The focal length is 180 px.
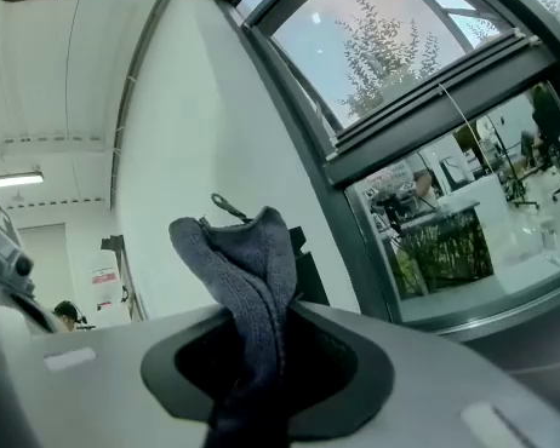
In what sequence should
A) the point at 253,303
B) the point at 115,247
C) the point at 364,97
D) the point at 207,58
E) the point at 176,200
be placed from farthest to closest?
the point at 115,247
the point at 176,200
the point at 364,97
the point at 207,58
the point at 253,303

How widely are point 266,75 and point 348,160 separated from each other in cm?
41.5

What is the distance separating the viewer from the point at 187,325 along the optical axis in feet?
0.233

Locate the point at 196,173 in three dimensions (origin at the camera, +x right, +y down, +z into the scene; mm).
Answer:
(-210, -126, 427)

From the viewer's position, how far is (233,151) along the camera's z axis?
1.064 feet

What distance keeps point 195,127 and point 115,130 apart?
2239mm

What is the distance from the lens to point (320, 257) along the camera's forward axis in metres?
0.393

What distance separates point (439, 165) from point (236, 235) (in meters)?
0.583

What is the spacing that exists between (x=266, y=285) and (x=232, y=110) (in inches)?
15.14

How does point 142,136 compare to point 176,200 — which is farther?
point 142,136

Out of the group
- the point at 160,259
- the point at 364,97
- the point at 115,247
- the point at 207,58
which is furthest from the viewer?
the point at 115,247

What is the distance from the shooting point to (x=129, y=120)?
129.7 centimetres

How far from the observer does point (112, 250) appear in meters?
1.997

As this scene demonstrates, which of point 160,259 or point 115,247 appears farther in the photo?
point 115,247

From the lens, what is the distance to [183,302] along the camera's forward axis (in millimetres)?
618

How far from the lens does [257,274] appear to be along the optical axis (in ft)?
0.326

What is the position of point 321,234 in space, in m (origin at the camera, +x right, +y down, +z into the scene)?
(0.098, 0.025, 0.425)

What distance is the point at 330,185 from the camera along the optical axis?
0.502 m

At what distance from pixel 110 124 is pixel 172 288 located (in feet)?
7.122

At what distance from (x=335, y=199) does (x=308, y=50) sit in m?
0.562

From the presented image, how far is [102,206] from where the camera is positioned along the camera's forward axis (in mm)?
2922

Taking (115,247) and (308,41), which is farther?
(115,247)

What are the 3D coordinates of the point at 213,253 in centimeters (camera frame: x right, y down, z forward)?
(-3.5, 1.6, 9.4)
